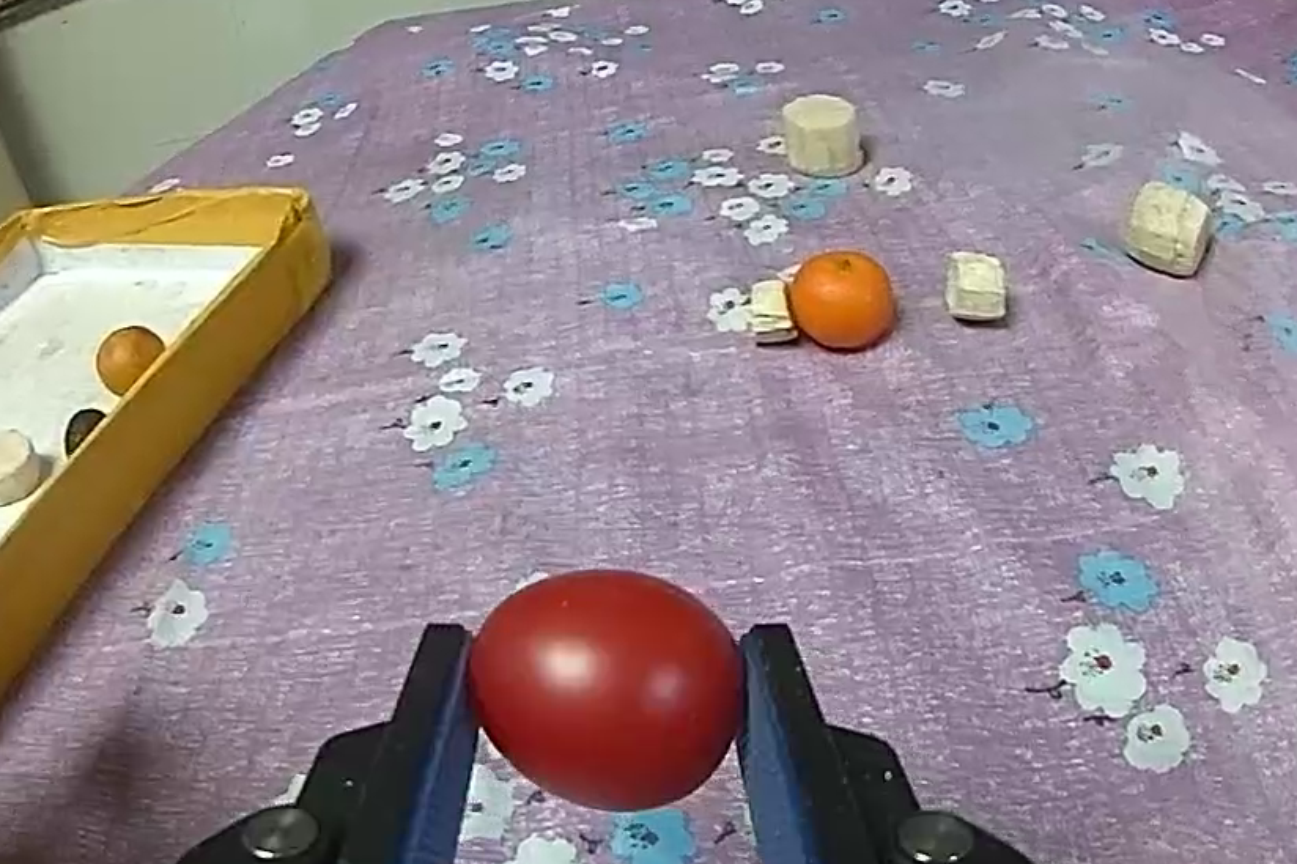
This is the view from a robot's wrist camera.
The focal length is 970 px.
> What is the camera-relative position of the beige cylinder, in centimeters, with the axes x right, y down, z forward?
(10.0, -12.5, 41.0)
